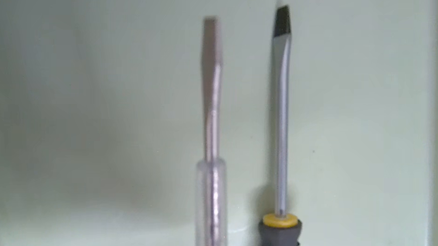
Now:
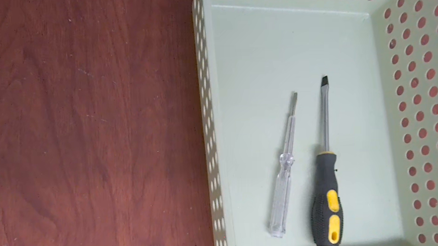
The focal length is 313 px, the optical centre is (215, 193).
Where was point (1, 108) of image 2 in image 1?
out of view
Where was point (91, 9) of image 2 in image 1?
out of view
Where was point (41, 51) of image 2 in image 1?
out of view
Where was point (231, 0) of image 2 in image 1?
out of view
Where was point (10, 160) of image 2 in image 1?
out of view
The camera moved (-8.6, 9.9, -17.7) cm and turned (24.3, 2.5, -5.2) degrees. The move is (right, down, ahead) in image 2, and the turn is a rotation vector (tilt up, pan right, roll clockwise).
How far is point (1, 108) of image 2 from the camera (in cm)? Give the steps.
In image 1: out of view, so can't triangulate
Estimated depth ≈ 25.4 cm
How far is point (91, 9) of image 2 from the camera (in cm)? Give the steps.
In image 1: out of view, so can't triangulate
Estimated depth ≈ 27.8 cm
